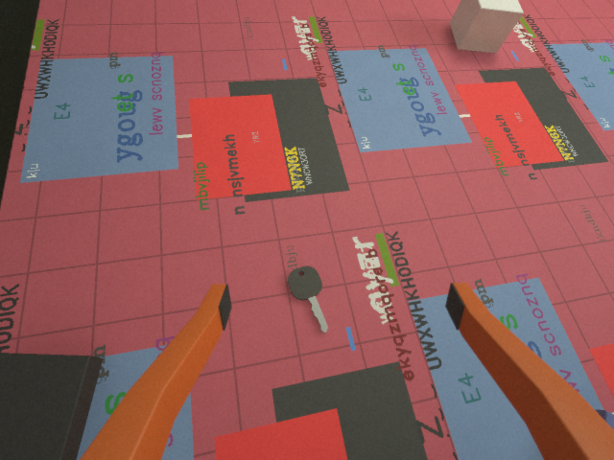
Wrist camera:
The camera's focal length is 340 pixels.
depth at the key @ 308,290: 0.259 m
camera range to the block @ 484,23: 0.383 m
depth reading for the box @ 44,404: 0.195 m
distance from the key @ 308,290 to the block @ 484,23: 0.364 m
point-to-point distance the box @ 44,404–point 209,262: 0.126 m
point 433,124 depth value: 0.354 m
